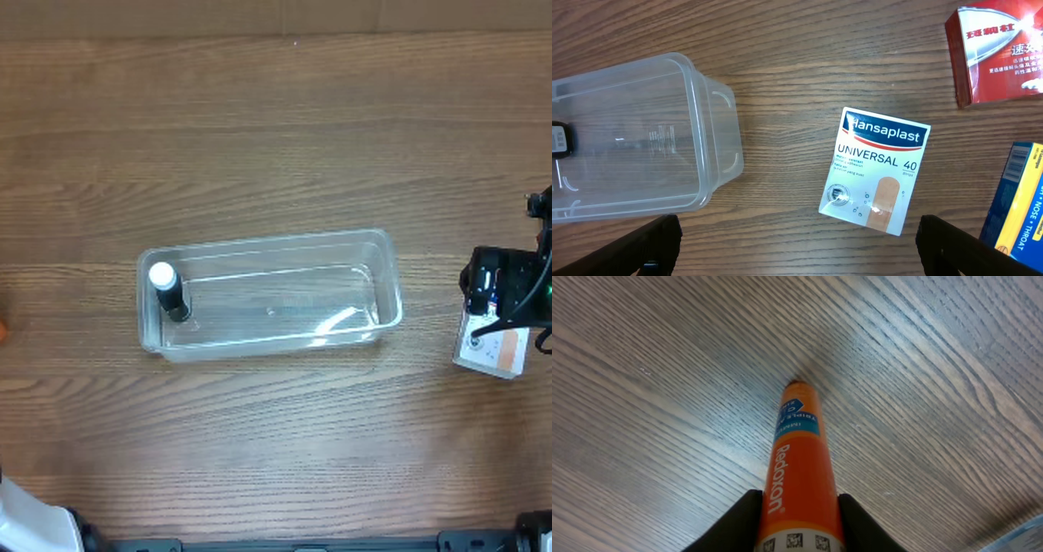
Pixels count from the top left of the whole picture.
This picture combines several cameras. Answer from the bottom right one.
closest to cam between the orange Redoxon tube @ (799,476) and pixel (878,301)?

The orange Redoxon tube @ (799,476).

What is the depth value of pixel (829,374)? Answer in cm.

About 17.1 centimeters.

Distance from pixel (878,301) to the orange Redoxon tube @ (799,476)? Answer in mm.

About 120 millimeters.

